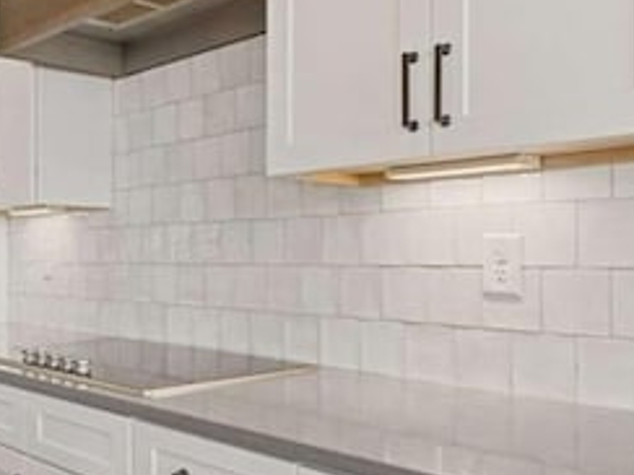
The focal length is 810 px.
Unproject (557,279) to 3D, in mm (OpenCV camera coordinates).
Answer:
(444, 82, 1631)

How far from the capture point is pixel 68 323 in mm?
2875

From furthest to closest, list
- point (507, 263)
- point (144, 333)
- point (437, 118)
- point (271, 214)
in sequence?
1. point (144, 333)
2. point (271, 214)
3. point (507, 263)
4. point (437, 118)

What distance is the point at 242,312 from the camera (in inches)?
88.2

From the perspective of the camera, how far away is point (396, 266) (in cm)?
189

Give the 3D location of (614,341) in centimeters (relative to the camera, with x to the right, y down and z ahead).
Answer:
(52, 19, 155)

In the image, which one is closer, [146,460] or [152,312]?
[146,460]

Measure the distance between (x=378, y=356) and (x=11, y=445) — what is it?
93 cm

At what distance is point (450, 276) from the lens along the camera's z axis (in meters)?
1.80

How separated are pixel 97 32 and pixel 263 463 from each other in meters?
1.57

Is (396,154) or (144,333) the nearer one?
(396,154)

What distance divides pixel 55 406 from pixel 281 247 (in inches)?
28.1

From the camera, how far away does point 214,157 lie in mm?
2328

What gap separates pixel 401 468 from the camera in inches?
44.3

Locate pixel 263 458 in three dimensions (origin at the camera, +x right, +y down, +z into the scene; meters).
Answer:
(-0.09, 0.37, 1.33)

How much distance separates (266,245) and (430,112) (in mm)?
846

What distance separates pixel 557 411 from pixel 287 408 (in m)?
0.48

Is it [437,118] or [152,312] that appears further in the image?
[152,312]

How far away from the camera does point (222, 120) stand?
7.55ft

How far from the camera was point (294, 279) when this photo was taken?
2.11 m

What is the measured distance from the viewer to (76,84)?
104 inches

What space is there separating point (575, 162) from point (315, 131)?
48 centimetres

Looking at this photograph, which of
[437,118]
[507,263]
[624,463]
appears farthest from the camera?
[507,263]
